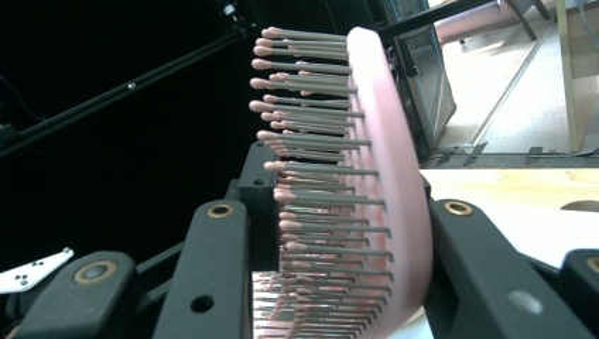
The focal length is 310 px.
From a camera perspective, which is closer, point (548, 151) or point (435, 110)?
point (548, 151)

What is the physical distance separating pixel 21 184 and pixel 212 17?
901 millimetres

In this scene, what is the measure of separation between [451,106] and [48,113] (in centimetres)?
216.4

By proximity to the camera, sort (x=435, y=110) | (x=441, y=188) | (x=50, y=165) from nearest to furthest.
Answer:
(x=441, y=188)
(x=50, y=165)
(x=435, y=110)

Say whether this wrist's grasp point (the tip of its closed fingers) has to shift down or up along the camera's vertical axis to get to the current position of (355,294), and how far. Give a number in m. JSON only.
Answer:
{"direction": "down", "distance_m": 0.028}

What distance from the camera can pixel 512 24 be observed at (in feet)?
9.25

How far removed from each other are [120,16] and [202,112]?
42.7 cm

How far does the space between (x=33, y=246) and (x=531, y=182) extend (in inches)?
51.35

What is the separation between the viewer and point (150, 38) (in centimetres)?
112.1

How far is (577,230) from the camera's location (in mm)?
289

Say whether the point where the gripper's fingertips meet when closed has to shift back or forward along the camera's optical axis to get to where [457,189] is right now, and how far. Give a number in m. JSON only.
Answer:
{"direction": "forward", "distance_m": 0.322}

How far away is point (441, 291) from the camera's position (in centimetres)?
6.9

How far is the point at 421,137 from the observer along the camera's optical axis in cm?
173.7

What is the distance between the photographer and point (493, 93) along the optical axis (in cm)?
212.8

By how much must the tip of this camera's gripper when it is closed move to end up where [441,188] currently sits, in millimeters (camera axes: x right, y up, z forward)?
(200, -22, 338)

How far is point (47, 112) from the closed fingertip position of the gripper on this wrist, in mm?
1154

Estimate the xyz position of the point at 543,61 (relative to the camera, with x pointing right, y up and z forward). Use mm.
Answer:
(1771, 782, 2211)

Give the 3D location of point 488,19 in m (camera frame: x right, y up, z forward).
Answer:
(1.762, 1.400, 2.840)

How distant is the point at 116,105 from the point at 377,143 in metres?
1.21

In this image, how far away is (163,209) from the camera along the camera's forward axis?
1.20 m

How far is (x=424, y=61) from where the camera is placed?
1.85 meters

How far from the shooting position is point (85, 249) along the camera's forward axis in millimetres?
1051

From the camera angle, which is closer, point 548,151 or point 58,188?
point 58,188

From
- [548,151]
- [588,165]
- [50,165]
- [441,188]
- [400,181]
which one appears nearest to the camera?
[400,181]

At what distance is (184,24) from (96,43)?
1.058 ft

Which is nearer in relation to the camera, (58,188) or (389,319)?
(389,319)

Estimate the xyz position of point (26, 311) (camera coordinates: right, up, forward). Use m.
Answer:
(-0.273, -0.143, 0.306)
